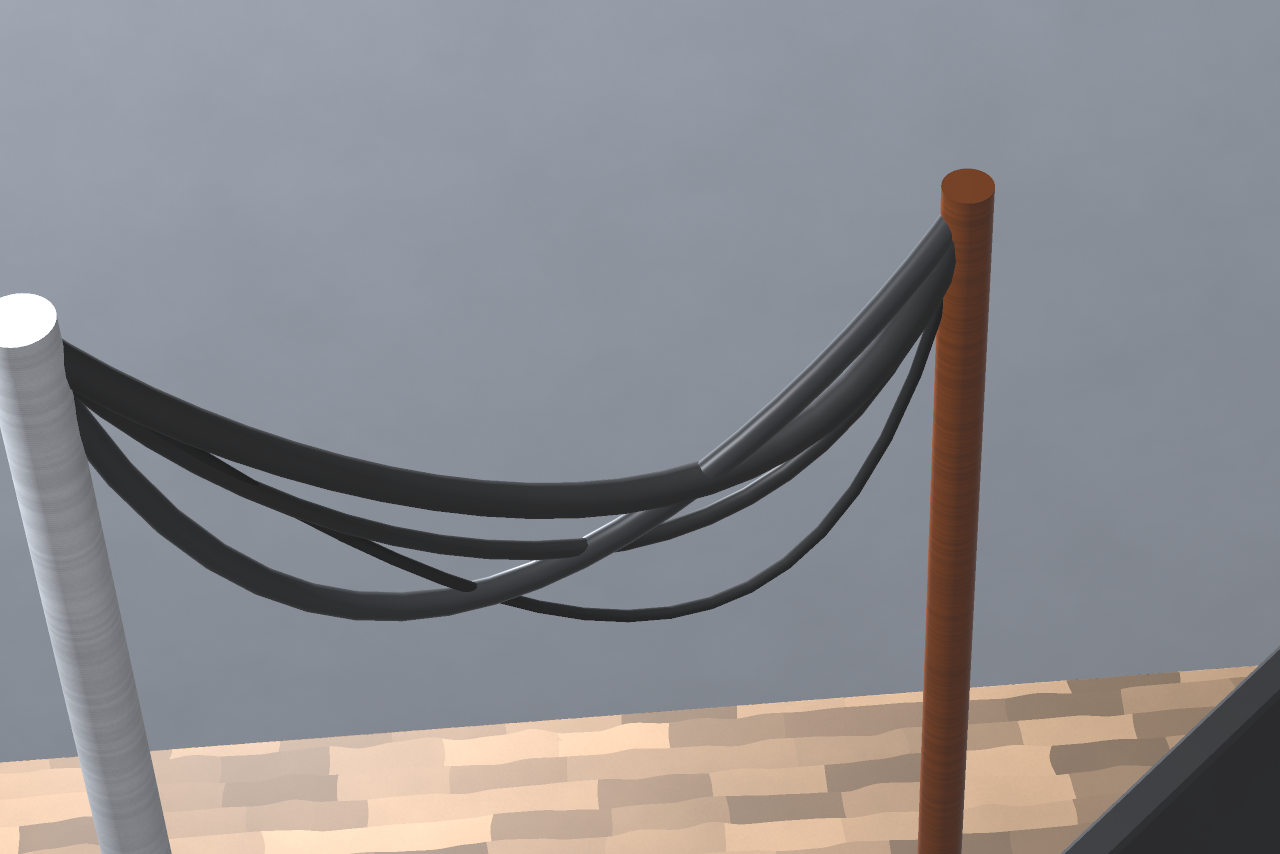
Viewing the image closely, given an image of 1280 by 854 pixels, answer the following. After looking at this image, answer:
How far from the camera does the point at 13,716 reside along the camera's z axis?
5.579ft

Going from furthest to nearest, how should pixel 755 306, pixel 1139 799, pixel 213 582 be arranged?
pixel 213 582
pixel 755 306
pixel 1139 799

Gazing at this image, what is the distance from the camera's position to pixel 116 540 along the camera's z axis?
5.305ft

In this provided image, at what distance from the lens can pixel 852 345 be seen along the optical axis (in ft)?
2.736

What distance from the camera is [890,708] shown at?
124.5 centimetres

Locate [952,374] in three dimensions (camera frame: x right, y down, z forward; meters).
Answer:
(0.078, -0.013, 0.851)

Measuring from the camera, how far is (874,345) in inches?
33.14

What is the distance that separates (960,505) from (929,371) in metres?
0.696

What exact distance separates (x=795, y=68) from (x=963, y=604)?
0.569 meters

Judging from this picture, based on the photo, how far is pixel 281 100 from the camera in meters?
1.437

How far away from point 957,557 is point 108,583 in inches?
9.11

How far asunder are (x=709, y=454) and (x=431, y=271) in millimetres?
675

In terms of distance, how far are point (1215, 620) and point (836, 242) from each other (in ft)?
1.099

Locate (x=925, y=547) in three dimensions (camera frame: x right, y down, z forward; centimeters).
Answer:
(13.9, 5.9, 166.0)

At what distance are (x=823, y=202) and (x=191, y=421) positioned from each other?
0.754 meters

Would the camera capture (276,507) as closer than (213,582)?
Yes

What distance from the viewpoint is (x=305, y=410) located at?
5.136 ft

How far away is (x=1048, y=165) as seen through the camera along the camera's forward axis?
58.76 inches

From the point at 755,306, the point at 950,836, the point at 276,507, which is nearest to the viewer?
the point at 276,507

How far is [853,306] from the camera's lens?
154.4 cm

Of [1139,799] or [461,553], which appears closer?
[1139,799]

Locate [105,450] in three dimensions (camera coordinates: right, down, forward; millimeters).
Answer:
(-121, 5, 770)

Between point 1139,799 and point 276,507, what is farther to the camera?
point 276,507
